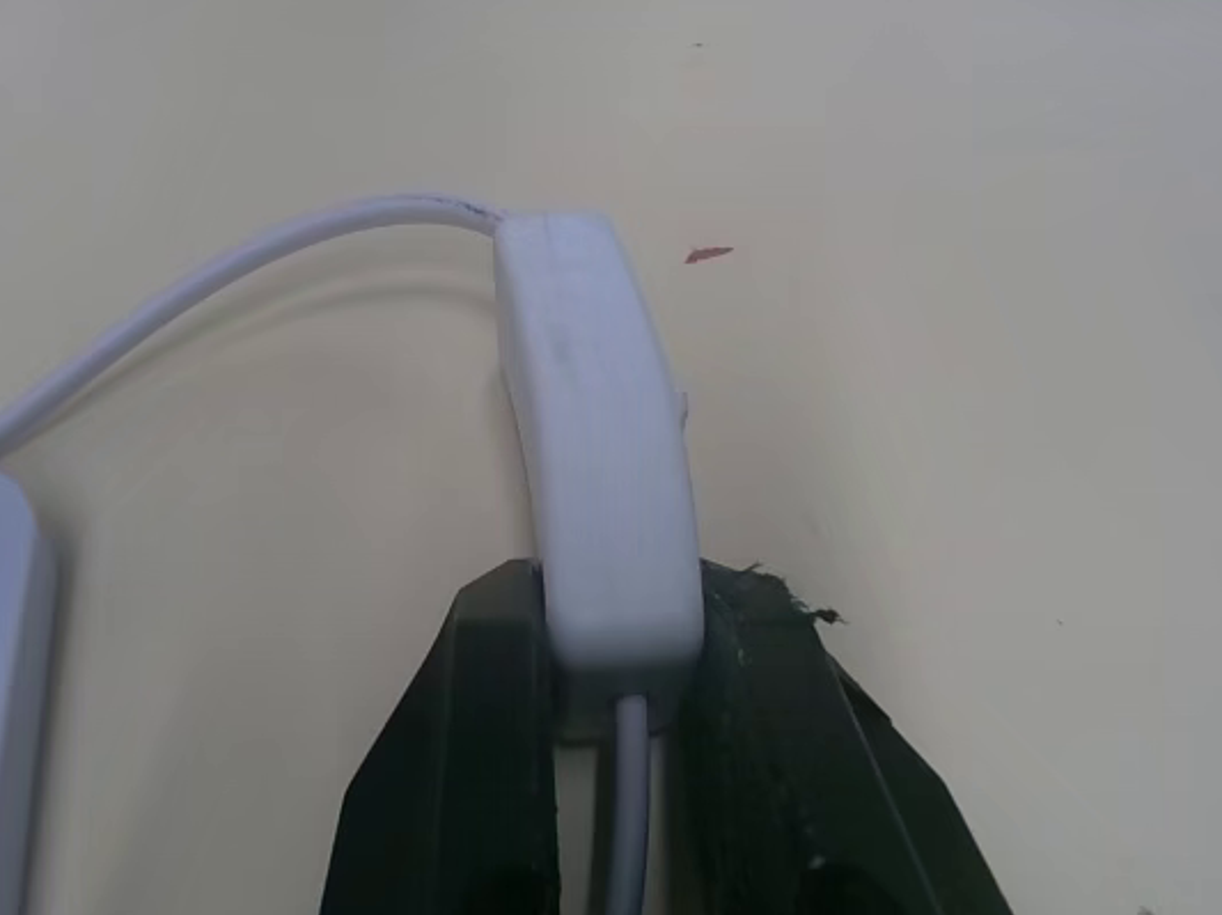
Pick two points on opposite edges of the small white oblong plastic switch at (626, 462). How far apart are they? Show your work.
Physical size ≈ 1.5 cm
Edges: (530, 479), (684, 453)
Apparent size = √((684 - 530)² + (479 - 453)²) = 156 px
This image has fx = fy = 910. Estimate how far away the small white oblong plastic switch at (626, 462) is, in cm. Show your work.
Depth = focal length · physical size / apparent size = 910 · 1.5 / 156 = 8.8 cm
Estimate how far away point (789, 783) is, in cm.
6.3
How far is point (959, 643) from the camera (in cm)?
10.0
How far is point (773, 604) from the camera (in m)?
0.080
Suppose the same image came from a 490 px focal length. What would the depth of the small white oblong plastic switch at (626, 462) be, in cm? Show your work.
Depth = focal length · physical size / apparent size = 490 · 1.5 / 156 = 4.7 cm
